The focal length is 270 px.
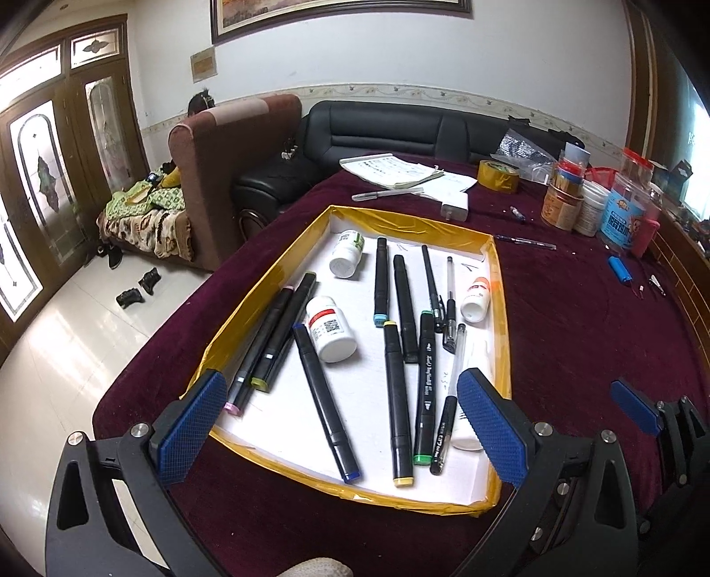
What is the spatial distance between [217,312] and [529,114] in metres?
1.90

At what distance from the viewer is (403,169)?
23.49 inches

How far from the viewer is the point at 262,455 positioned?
169 millimetres

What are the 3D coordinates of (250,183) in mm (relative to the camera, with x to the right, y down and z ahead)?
(-458, -546, 1243)

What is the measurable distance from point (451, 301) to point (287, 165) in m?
1.36

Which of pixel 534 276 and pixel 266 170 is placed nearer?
pixel 534 276

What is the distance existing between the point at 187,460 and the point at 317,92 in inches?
80.08

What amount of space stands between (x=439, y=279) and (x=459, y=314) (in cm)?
5.6

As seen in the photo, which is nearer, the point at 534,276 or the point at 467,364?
the point at 467,364

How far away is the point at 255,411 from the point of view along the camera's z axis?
0.20 meters

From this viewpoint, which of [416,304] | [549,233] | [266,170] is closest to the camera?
[416,304]

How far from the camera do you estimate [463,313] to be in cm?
25.3

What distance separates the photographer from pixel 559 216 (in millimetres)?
395

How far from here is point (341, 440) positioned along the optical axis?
17.2 cm

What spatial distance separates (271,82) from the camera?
1534 mm

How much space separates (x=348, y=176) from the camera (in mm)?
557

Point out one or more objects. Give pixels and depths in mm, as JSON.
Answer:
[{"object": "tray", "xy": [499, 311], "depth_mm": 228}]

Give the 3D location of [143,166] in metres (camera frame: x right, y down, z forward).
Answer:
(-2.271, -1.441, 2.289)
